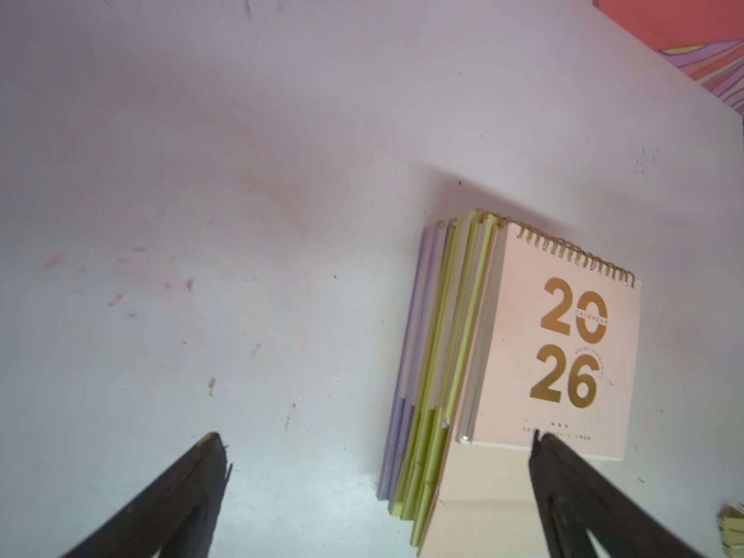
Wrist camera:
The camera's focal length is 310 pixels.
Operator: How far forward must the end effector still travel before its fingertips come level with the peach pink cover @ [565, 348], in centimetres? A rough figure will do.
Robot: Approx. 11 centimetres
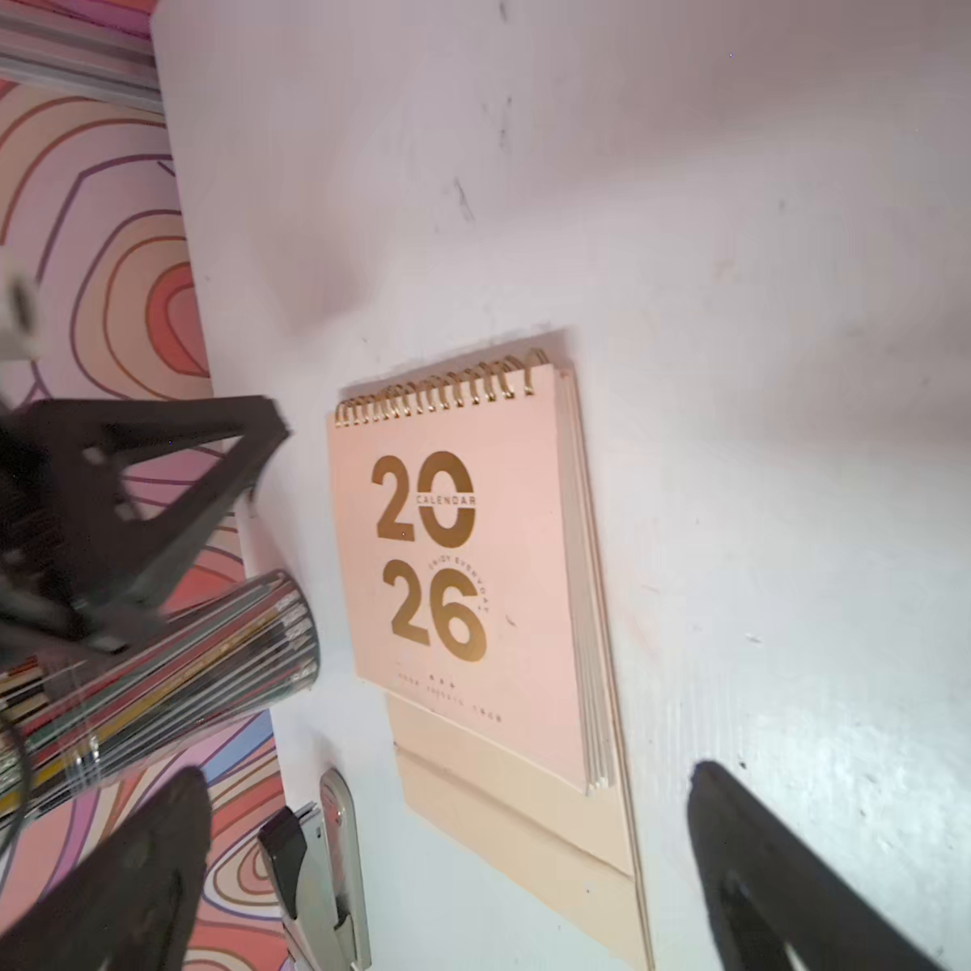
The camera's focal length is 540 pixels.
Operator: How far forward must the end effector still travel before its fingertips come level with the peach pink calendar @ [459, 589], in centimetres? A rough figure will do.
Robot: Approx. 14 centimetres
